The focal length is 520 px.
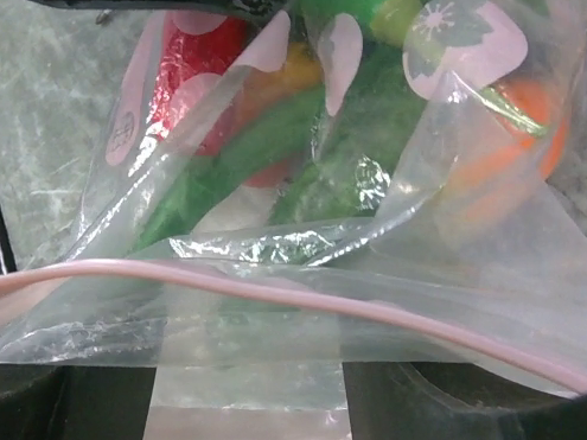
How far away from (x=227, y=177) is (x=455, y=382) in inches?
3.87

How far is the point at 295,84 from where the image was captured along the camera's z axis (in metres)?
0.159

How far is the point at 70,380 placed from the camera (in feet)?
0.257

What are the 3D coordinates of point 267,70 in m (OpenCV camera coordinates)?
(-0.008, -0.044, 0.154)

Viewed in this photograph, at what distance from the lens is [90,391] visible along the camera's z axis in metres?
0.087

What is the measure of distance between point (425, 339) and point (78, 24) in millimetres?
363

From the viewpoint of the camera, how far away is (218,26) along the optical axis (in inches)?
7.09

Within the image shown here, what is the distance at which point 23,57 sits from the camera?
15.22 inches

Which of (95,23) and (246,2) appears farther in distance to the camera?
(95,23)

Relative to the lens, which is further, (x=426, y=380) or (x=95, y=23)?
(x=95, y=23)

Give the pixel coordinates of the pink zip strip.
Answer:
(230, 281)

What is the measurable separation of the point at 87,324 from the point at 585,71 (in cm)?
22.5

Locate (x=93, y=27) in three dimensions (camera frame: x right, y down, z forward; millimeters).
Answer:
(-143, -137, 361)

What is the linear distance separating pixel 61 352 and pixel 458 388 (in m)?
0.066

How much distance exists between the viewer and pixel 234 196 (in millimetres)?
157

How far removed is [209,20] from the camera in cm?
18.3

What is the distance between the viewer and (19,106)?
377mm

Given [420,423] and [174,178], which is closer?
[420,423]
